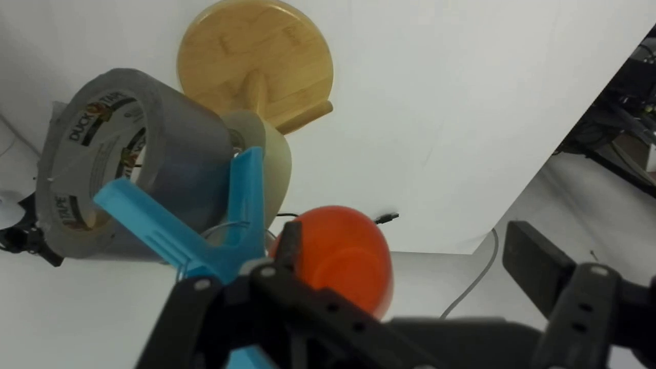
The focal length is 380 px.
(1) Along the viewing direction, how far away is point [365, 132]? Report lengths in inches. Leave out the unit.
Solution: 19.1
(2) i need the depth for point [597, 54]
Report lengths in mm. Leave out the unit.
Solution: 437
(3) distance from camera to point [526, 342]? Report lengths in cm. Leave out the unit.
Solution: 8.8
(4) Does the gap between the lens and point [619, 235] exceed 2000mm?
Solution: nope
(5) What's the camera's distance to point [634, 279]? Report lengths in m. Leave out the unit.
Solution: 0.818
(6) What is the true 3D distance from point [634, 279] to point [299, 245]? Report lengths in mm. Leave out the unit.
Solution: 976
